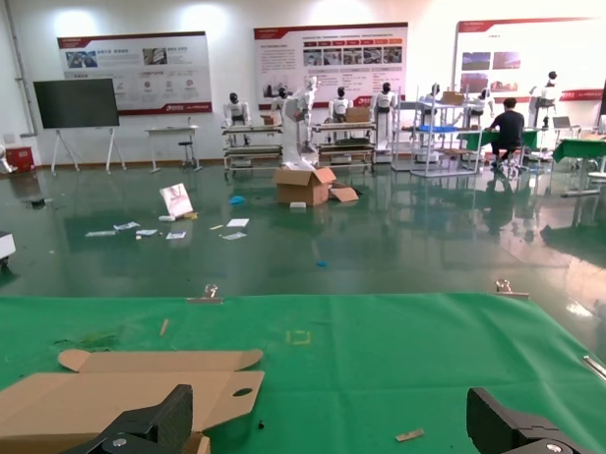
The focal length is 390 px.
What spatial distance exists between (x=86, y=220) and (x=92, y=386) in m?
4.455

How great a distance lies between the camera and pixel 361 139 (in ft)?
22.035

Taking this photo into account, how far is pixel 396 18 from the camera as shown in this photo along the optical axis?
6.300m

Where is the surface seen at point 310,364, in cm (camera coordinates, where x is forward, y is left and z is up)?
(56.3, -1.1, -20.1)

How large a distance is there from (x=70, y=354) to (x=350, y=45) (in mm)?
6783

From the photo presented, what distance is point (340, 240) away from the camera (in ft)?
12.139

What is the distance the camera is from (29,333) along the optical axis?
2.189 feet

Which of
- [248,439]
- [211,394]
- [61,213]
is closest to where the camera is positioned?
[248,439]

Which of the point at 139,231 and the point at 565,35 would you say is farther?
the point at 565,35

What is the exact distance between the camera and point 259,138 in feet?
22.220

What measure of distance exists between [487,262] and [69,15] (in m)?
7.193

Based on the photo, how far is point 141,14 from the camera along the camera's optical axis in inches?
248.14

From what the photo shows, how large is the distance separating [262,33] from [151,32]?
182.5 cm

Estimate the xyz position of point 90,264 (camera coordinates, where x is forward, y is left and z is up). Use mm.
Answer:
(3217, 1772, -317)

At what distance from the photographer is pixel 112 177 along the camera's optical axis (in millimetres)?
6513

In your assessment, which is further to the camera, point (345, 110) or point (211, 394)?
point (345, 110)

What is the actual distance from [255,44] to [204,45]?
86.8cm

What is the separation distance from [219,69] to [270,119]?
4.109 ft

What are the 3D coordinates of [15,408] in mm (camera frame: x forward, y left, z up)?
(445, 335, -211)

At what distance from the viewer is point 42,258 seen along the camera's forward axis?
10.962ft

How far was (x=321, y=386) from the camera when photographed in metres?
0.515

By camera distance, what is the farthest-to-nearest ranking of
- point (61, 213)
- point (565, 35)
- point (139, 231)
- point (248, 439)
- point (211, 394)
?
point (565, 35)
point (61, 213)
point (139, 231)
point (211, 394)
point (248, 439)
